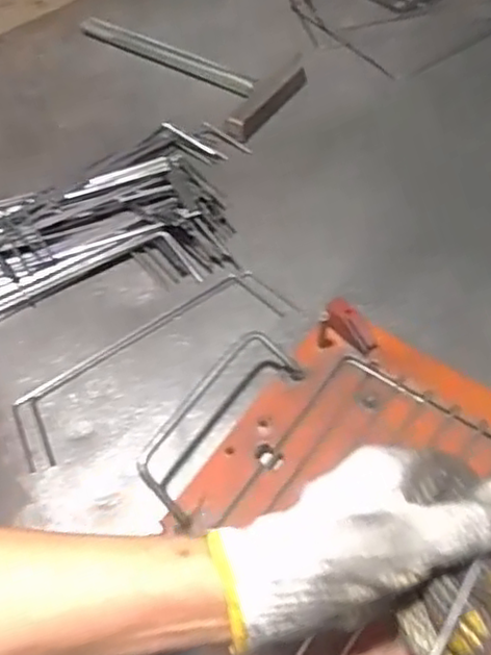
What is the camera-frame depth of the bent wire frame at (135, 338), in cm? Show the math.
Edges: (19, 441), (270, 286)
Real size parallel to the image plane ≈ 22.0 cm
Size in the image = √((270 − 19)² + (441 − 286)²) = 295 px
Focal length ≈ 690 px
Depth = focal length × real size ÷ size in the image = 690 × 22.0 ÷ 295 = 51.5 cm
